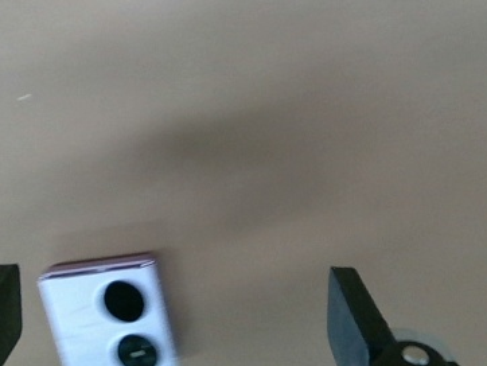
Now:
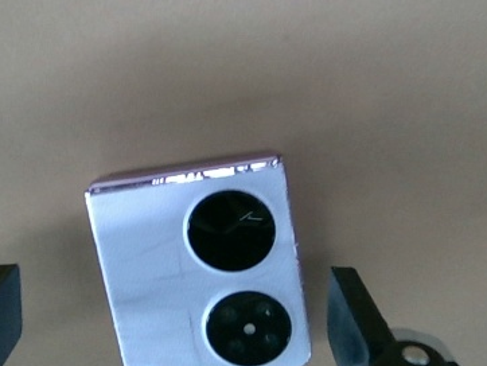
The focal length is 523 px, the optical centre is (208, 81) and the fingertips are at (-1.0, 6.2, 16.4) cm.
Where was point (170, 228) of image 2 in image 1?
[88, 299]
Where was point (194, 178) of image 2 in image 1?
[101, 273]
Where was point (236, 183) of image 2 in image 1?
[125, 276]
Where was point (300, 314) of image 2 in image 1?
[167, 345]
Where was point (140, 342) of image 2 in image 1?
[75, 360]
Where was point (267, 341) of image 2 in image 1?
[147, 360]
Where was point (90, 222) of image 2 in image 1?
[41, 295]
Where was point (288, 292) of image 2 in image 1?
[158, 334]
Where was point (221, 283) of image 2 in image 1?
[119, 329]
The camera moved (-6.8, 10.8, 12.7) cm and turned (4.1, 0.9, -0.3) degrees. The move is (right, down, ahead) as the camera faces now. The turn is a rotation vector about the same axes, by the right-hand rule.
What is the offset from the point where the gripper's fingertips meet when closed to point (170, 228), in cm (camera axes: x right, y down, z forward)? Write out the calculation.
In image 1: (88, 299)
Lens distortion: small
With the camera's turn undone = (88, 299) rotated by (-4.1, -0.9, 0.3) degrees = (74, 345)
Disparity in y = 345 - 228 = 117 px
Pixels from centre = 345 - 81 = 264 px
Depth = (focal length * move down - pixels from centre * move ahead) / disparity = (523 * 10.8 - 264 * 12.7) / 117 = (5648.4 - 3352.8) / 117 = 2295.6 / 117 = 19.6 cm
Right of the camera = (x - centre x) * depth / focal length = (170 - 208) * 19.6 / 523 = -1.4 cm
Down from the camera = (y - centre y) * depth / focal length = (228 - 81) * 19.6 / 523 = 5.5 cm
From the fingertips = (right, down, depth) - fingertips = (-1.4, 5.5, 19.6) - (-1.0, 6.2, 16.4) = (-0.4, -0.7, 3.2) cm
Is that point where the fingertips would close? no
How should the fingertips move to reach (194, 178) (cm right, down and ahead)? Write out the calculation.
In image 1: (101, 273)
Lens distortion: small
With the camera's turn undone = (101, 273) rotated by (-4.1, -0.9, 0.3) degrees = (88, 317)
Disparity in y = 317 - 178 = 139 px
Pixels from centre = 317 - 81 = 236 px
Depth = (focal length * move down - pixels from centre * move ahead) / disparity = (523 * 10.8 - 236 * 12.7) / 139 = (5648.4 - 2997.2) / 139 = 2651.2 / 139 = 19.1 cm
Right of the camera = (x - centre x) * depth / focal length = (194 - 208) * 19.1 / 523 = -0.5 cm
Down from the camera = (y - centre y) * depth / focal length = (178 - 81) * 19.1 / 523 = 3.5 cm
From the fingertips = (right, down, depth) - fingertips = (-0.5, 3.5, 19.1) - (-1.0, 6.2, 16.4) = (0.5, -2.7, 2.7) cm
Is that point where the fingertips would close? no
